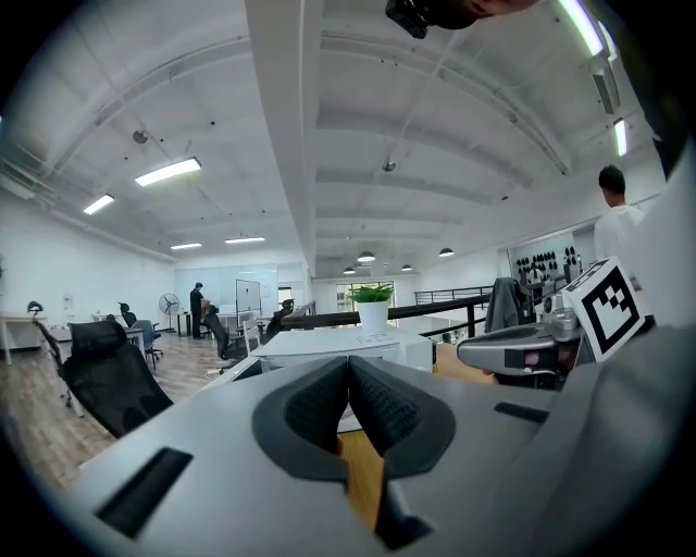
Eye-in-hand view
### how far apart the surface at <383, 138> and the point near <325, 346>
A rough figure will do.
3.7 m.

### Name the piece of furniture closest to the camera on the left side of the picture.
It is a black office chair with a mesh back.

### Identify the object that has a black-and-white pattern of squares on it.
It is a square fiducial marker, like an AR tag.

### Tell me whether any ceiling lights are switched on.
Yes, several ceiling lights are glowing.

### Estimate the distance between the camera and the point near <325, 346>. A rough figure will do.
0.4 m.

